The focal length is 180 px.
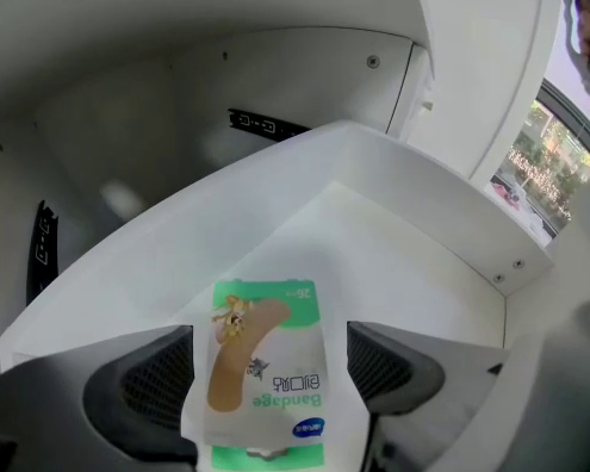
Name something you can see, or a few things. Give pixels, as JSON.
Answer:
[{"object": "bandage packet", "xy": [260, 340]}, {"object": "drawer", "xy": [414, 228]}]

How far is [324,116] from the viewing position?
21.8 cm

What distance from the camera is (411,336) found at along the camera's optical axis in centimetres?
5.5

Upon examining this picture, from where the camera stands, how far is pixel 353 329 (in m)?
0.07

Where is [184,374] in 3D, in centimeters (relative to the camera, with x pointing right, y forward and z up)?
(-4.7, 5.9, -6.3)

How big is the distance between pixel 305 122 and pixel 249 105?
0.363ft

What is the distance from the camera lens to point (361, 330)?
70 mm

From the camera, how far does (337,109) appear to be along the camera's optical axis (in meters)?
0.20

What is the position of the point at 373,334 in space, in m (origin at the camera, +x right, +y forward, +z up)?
(0.031, 0.063, -0.038)

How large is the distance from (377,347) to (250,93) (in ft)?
1.14

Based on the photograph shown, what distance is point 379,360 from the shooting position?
0.179 ft

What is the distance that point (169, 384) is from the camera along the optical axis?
48 mm

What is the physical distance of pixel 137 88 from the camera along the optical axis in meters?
0.24
